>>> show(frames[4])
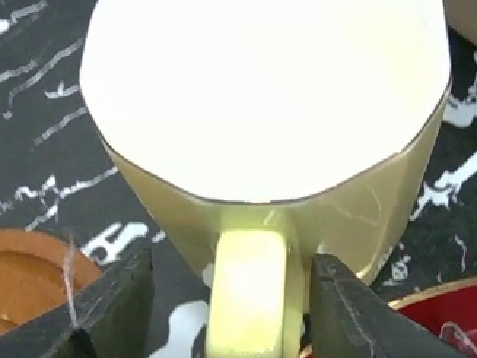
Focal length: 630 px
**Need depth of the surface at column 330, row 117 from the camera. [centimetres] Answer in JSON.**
{"result_cm": 13.5}

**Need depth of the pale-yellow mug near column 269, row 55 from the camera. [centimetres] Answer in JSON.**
{"result_cm": 14.3}

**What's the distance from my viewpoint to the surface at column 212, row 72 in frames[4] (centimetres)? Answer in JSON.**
{"result_cm": 14.3}

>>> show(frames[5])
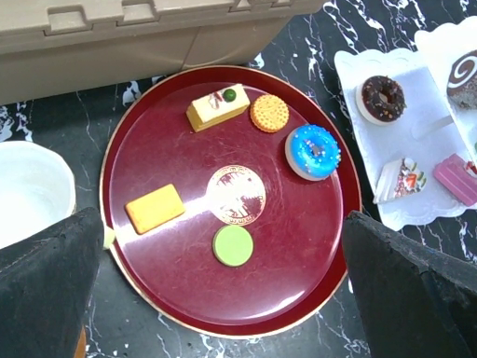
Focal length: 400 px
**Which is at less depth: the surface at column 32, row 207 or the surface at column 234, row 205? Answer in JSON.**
{"result": "surface at column 32, row 207"}

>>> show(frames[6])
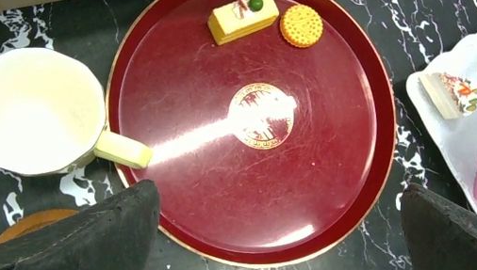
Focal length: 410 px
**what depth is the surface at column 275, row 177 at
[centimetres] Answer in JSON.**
{"result_cm": 42.3}

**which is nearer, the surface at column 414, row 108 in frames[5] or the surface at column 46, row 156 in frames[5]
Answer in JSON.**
{"result": "surface at column 46, row 156 in frames[5]"}

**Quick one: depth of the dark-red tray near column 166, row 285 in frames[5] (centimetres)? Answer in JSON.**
{"result_cm": 41.5}

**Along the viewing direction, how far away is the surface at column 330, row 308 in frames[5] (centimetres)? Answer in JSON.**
{"result_cm": 47.4}

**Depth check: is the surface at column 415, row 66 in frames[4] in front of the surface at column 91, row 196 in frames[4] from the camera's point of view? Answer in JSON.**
{"result": true}

